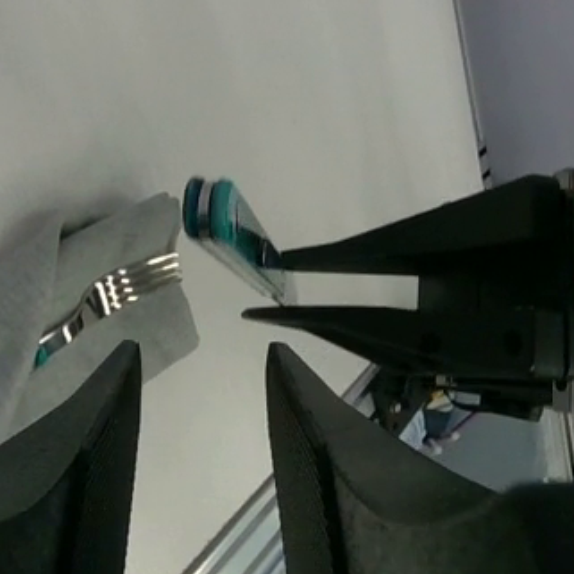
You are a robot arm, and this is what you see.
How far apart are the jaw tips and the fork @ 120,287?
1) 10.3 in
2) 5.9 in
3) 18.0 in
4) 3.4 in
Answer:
1) 10.3 in
